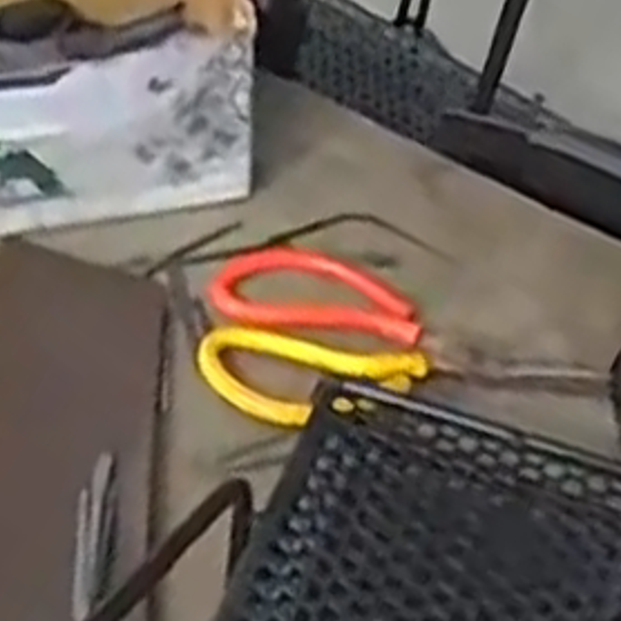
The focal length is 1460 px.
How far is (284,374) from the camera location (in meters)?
0.681

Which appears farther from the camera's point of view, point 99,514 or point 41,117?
point 41,117

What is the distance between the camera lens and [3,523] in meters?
0.600

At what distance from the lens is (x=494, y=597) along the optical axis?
0.549 metres

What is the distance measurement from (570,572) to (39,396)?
23.8cm

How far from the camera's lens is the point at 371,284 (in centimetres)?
73.7

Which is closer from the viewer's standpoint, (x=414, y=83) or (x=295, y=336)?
(x=295, y=336)

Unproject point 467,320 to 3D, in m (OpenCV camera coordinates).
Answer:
(0.079, 0.005, 0.746)

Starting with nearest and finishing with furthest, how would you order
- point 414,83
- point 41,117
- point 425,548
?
point 425,548 < point 41,117 < point 414,83

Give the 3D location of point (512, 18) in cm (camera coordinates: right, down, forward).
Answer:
(9.8, -14.2, 71.0)

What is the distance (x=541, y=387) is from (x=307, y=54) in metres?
0.254

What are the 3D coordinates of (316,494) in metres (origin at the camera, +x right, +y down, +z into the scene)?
(0.002, 0.072, 0.578)

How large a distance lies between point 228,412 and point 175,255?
0.113 meters

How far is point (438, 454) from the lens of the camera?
0.597 meters

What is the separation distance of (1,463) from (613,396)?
28.6 cm

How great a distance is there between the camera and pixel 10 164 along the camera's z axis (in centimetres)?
70.5

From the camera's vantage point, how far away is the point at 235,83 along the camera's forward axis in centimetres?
71.8

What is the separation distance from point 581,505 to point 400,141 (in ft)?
0.999

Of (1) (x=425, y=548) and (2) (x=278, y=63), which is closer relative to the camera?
(1) (x=425, y=548)

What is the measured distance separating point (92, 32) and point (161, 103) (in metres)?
0.140

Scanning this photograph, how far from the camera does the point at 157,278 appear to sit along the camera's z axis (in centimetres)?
73.3

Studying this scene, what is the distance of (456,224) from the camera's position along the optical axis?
0.783 meters

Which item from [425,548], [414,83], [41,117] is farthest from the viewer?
[414,83]
